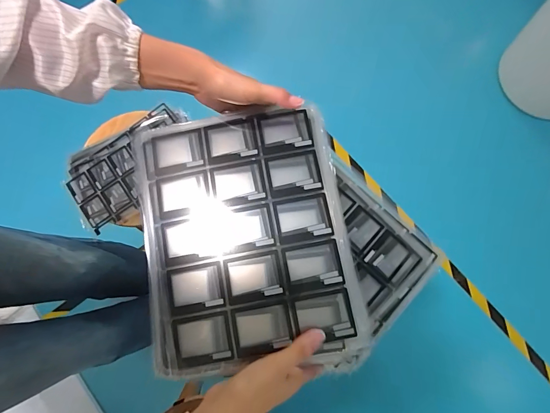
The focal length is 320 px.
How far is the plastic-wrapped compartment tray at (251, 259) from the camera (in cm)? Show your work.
Edge pixels: (210, 118), (232, 374)
Actual size: about 28.9 cm
Apparent size = sqrt((232 - 210)^2 + (374 - 118)^2) = 257 px
Distance from the camera = focal length * actual size / apparent size = 320 * 28.9 / 257 = 36.0 cm
